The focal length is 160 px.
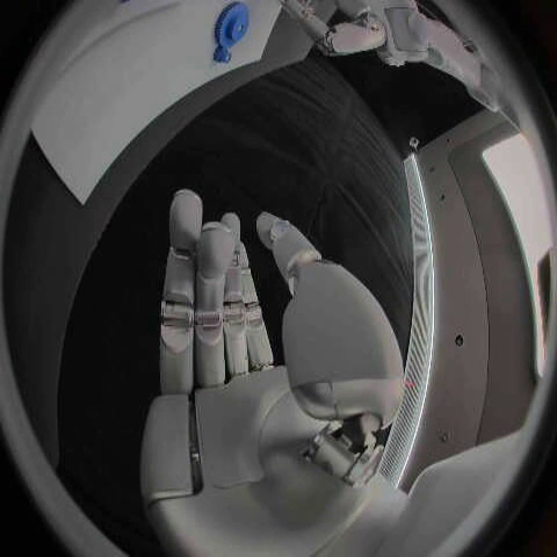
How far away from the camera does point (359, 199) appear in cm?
97.3

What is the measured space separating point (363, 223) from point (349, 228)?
184mm

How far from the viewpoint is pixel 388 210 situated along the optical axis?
118.4 cm

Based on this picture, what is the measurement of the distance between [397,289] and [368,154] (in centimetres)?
106.9

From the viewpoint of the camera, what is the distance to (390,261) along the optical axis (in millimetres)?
1063

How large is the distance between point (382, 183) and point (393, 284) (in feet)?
2.695

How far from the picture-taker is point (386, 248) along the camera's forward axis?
106.1 centimetres

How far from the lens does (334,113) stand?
1075mm

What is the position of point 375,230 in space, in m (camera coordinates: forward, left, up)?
(1.011, -0.768, 0.285)

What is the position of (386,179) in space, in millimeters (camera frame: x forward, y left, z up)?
(1314, -1243, 863)

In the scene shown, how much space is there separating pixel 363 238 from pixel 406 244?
3.026 feet

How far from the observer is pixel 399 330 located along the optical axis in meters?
1.016

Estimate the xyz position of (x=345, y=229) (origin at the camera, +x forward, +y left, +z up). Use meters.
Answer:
(0.849, -0.424, 0.229)

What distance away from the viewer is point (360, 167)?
1067 mm

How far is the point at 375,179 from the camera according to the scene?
3.820 ft

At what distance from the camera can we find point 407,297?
1.158 metres
